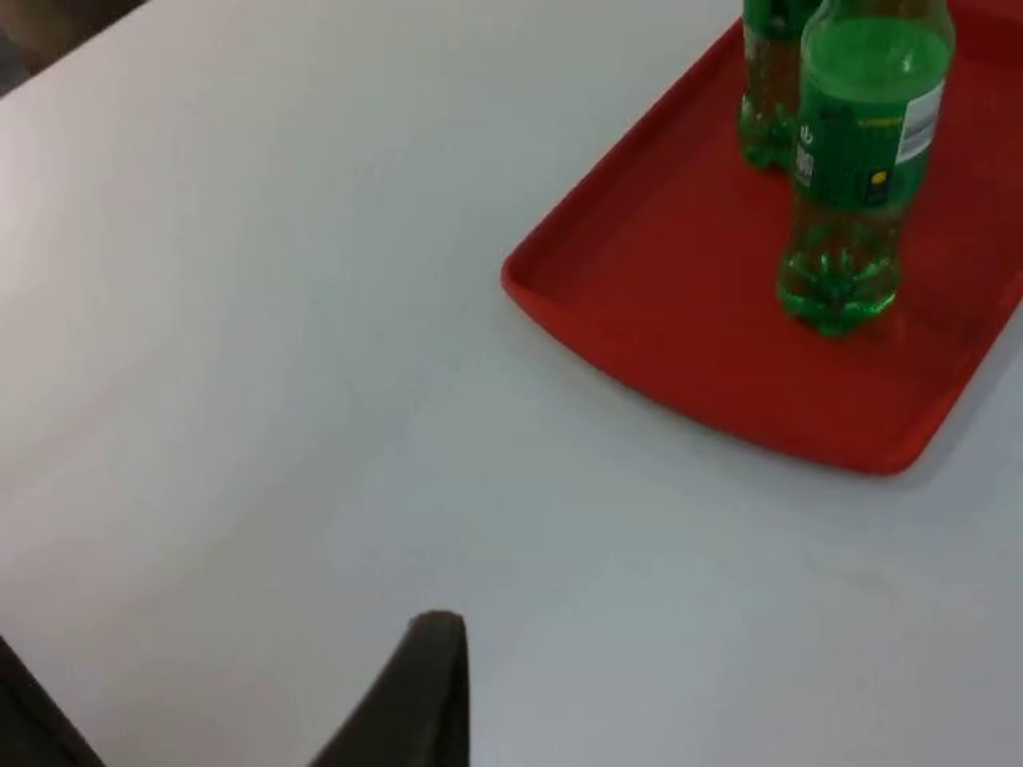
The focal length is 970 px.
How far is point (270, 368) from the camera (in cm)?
58.4
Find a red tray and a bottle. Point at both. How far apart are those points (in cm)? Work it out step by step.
Red tray: at (648, 272), depth ≈ 57.4 cm
Bottle: at (875, 55), depth ≈ 40.8 cm
Gap across the image ≈ 9.6 cm
Depth gap = 57.4 - 40.8 = 16.6 cm
Total distance = √(gap across the image² + depth gap²) = √(9.6² + 16.6²) = 19.2 cm
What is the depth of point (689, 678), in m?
0.44
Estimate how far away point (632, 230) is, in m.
0.60
